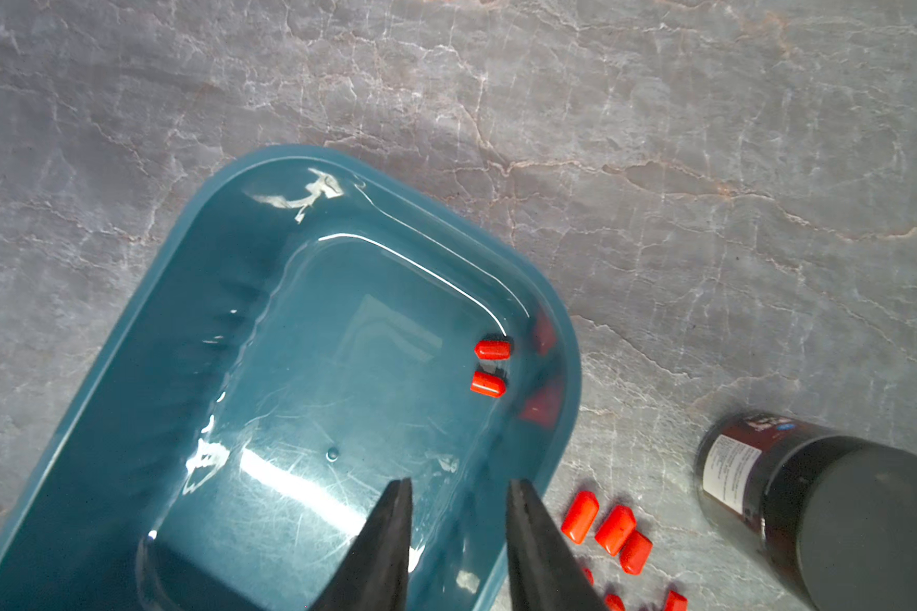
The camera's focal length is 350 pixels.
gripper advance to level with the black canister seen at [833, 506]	1 inch
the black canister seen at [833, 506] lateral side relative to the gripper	Right
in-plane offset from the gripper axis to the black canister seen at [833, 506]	Right 5.5 inches; down 1.3 inches
